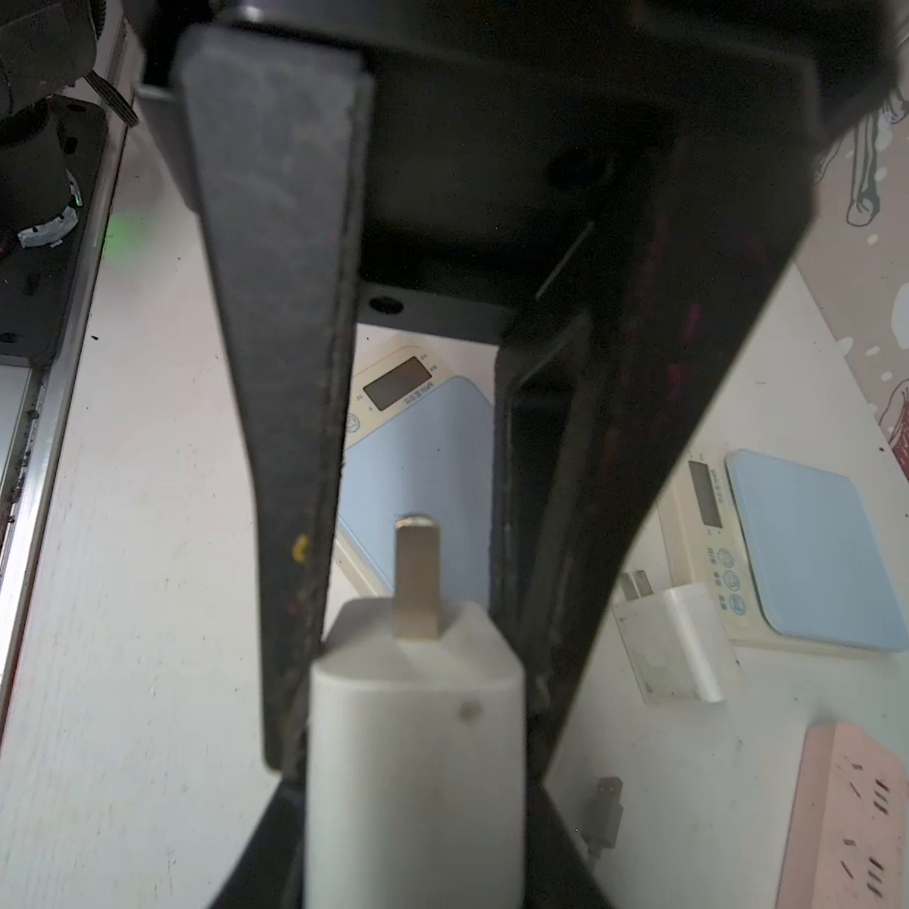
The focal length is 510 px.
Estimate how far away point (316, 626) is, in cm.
6.1
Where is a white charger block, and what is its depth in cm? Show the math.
Position in the image: (671, 629)
Edge pixels: (631, 663), (725, 632)
Size in the image = sqrt((725 - 631)^2 + (663 - 632)^2) = 99 px
Physical size ≈ 5.5 cm
Depth = focal length * physical size / size in the image = 510 * 5.5 / 99 = 28.3 cm
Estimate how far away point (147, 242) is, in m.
0.333
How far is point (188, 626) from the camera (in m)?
0.250
